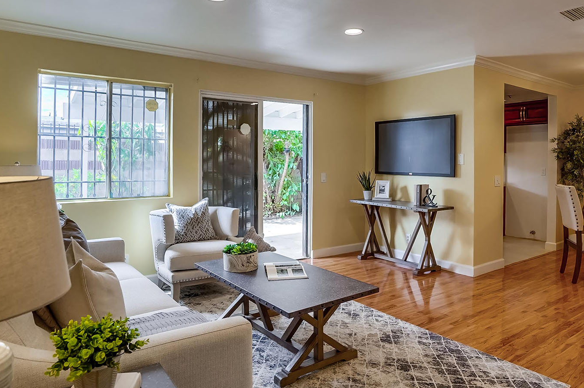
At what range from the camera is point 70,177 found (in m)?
4.18

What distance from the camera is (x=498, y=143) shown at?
4924 mm

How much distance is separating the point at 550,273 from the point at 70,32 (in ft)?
18.5

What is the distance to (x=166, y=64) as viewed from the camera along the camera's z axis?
451 centimetres

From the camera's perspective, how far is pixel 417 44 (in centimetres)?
402

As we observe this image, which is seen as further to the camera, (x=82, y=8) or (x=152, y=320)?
(x=82, y=8)

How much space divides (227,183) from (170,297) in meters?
2.34

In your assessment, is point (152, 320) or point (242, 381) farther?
point (152, 320)

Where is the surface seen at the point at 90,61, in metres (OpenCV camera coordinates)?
(-1.91, -1.27, 4.11)

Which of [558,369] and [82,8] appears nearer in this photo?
[558,369]

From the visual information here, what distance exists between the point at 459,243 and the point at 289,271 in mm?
2681

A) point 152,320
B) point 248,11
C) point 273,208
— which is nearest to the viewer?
point 152,320

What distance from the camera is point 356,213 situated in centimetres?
612

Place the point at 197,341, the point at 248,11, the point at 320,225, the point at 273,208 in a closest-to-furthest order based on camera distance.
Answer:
the point at 197,341
the point at 248,11
the point at 320,225
the point at 273,208

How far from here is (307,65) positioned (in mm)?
5146

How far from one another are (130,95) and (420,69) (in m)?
3.37

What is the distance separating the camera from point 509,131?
6.84 meters

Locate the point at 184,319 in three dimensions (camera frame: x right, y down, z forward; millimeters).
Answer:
(-557, 657, 2354)

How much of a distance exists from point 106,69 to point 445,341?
3869 millimetres

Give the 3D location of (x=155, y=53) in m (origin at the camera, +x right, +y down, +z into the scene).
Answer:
(-1.41, -1.48, 4.43)

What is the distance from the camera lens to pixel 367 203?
543cm

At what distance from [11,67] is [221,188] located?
2280 mm

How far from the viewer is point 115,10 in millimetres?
3299
